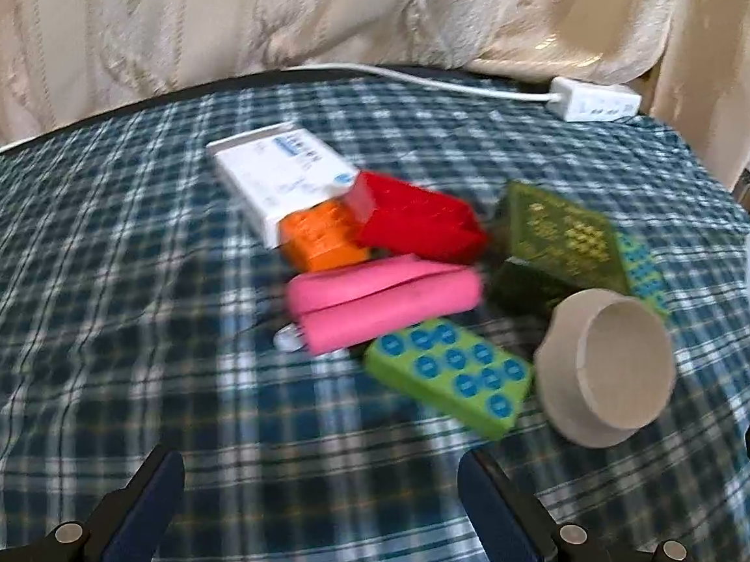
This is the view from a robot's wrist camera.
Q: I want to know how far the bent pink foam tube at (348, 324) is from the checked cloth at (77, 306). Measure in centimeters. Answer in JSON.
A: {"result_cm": 14.5}
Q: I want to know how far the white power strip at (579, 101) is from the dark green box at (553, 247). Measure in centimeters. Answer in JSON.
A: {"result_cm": 30.9}
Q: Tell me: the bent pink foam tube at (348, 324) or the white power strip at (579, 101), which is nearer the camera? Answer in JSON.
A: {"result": "bent pink foam tube"}
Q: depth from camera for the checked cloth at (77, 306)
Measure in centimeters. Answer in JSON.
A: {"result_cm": 18.4}
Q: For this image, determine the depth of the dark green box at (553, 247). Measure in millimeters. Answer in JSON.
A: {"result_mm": 153}
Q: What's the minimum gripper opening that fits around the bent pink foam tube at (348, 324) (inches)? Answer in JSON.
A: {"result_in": 0.6}
